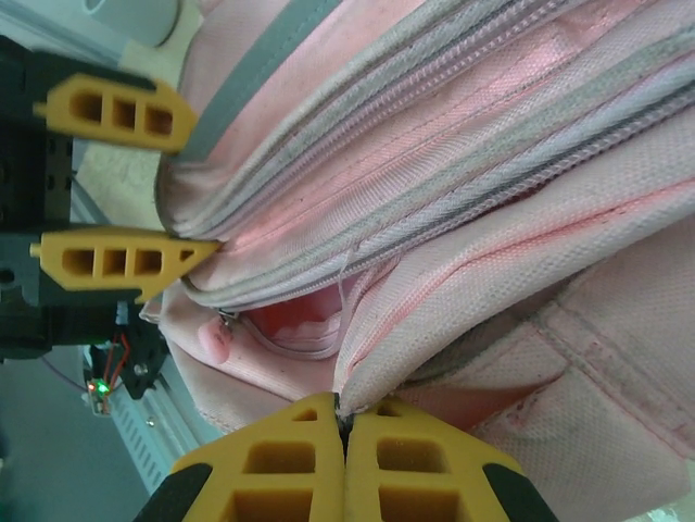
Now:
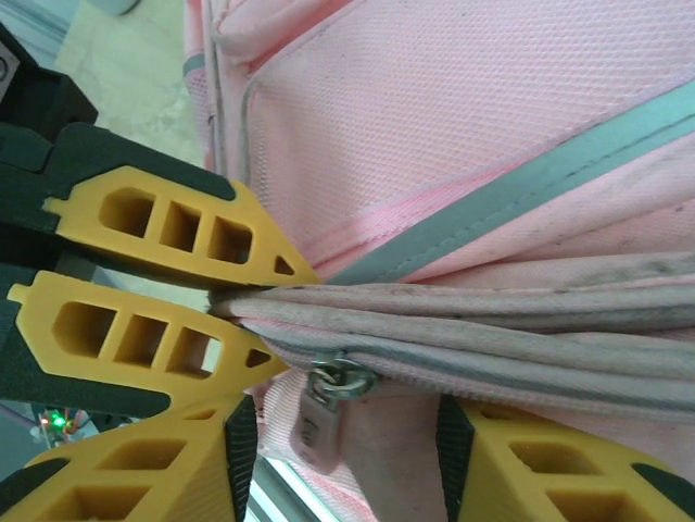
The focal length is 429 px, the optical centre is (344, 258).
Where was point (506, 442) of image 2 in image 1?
on the gripper
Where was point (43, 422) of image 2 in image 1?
[90, 388]
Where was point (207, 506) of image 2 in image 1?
on the gripper
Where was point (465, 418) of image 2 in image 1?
on the gripper
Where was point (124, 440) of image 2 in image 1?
on the gripper
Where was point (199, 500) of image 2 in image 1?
on the gripper
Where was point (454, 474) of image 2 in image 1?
on the gripper
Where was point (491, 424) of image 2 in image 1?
on the gripper
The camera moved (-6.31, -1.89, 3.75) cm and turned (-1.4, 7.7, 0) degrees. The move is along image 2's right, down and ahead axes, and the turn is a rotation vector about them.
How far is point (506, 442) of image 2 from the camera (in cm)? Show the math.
In image 1: it moves with the camera, so can't triangulate
Depth ≈ 6.9 cm
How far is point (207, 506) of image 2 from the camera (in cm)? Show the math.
In image 1: it moves with the camera, so can't triangulate
Depth ≈ 6.9 cm
